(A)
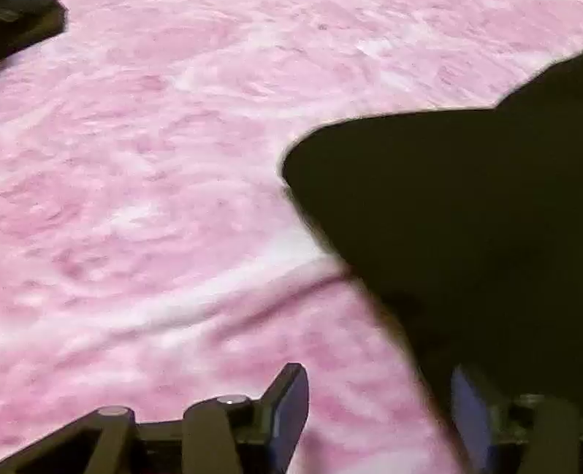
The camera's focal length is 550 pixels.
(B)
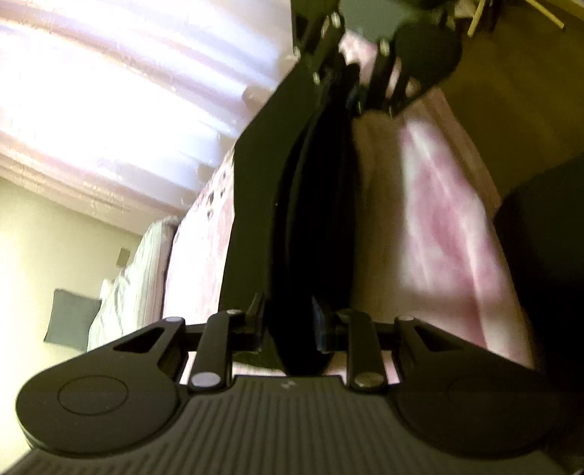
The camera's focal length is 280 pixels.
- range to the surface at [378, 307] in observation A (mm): 221
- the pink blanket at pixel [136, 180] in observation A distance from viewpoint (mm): 322
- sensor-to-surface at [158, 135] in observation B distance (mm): 1461
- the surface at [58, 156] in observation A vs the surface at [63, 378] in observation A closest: surface at [63, 378] in observation A
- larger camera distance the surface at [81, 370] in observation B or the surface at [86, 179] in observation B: surface at [86, 179] in observation B
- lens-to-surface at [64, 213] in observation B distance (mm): 2017
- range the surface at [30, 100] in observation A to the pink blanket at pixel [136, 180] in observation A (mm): 192
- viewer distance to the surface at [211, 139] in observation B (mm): 1511
